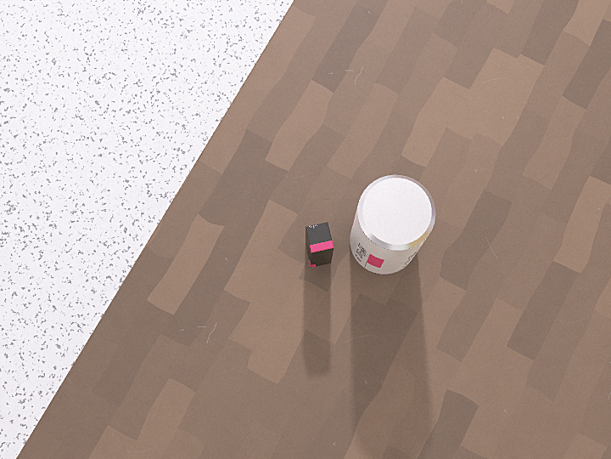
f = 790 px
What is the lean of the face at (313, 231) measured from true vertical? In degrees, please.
90°
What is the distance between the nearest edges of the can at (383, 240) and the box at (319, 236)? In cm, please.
2 centimetres
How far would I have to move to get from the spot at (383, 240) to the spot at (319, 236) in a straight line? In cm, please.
7 centimetres
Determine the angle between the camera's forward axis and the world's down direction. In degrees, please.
13°
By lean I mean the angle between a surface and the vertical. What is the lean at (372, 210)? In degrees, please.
90°
